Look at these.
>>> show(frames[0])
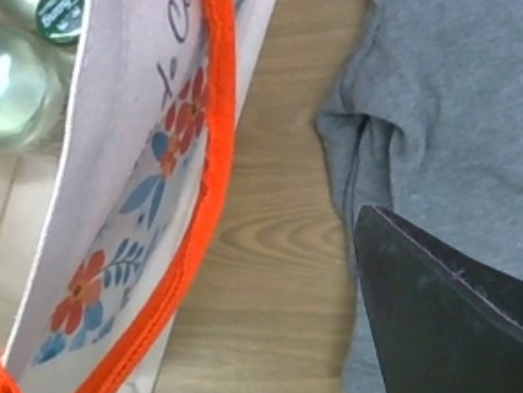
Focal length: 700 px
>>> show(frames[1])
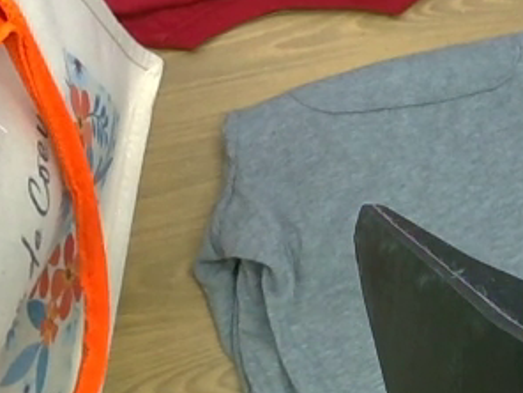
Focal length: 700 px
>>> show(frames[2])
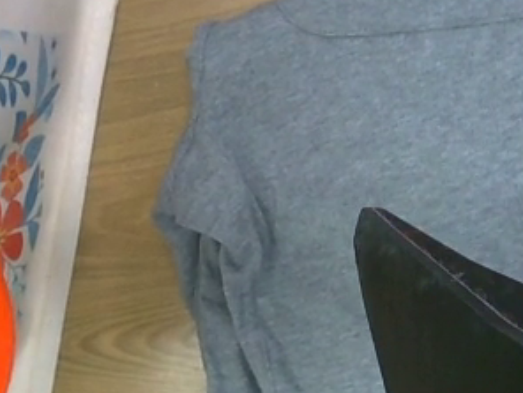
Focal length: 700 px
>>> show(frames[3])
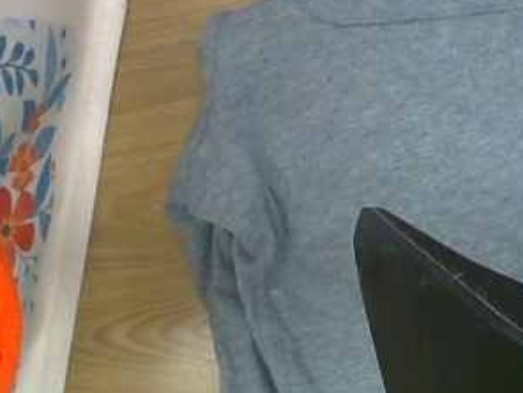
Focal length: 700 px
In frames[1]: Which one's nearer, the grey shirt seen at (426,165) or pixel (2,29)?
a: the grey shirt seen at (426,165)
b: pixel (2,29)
b
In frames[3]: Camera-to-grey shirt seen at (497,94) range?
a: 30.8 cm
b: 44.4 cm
a
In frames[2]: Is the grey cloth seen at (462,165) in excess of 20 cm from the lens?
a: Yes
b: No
a
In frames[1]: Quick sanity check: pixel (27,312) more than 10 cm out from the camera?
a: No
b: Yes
b
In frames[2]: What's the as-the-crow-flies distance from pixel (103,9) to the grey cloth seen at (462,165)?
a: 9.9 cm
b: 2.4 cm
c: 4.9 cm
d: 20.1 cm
d
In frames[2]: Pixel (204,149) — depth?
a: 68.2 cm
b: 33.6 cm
b
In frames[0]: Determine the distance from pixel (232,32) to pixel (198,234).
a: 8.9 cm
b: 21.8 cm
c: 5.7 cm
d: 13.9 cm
a
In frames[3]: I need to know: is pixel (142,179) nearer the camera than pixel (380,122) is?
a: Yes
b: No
b
